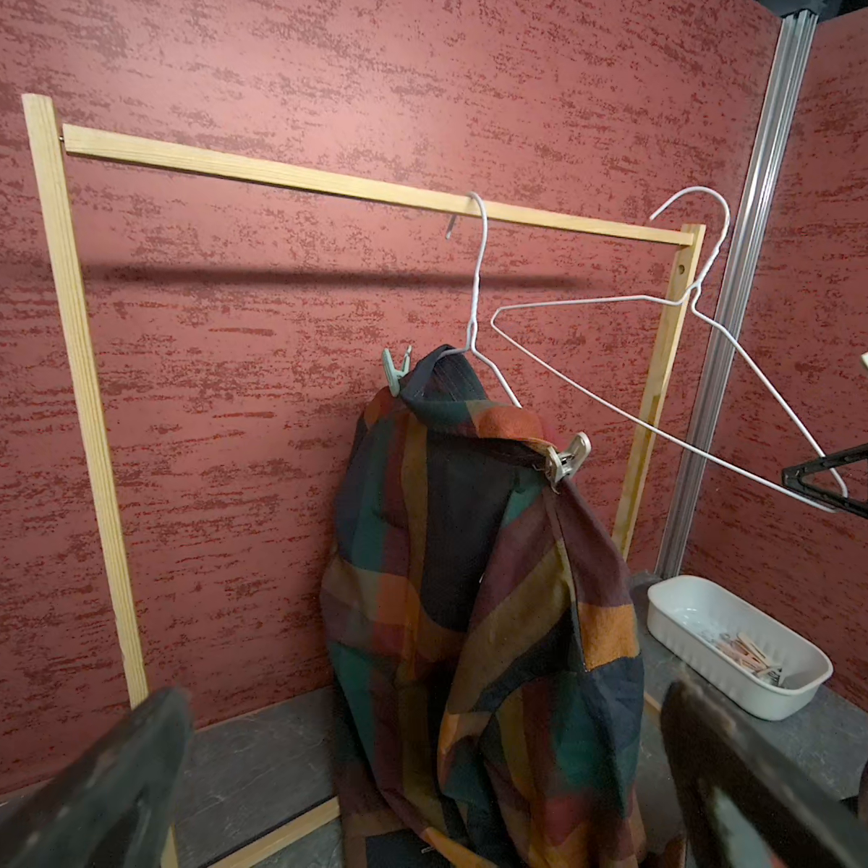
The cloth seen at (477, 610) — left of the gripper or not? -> No
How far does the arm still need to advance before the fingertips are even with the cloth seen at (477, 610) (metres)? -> The cloth seen at (477, 610): 0.198m.
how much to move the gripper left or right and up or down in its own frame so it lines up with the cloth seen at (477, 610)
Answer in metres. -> You'd move 0.037m to the right and 0.180m down.
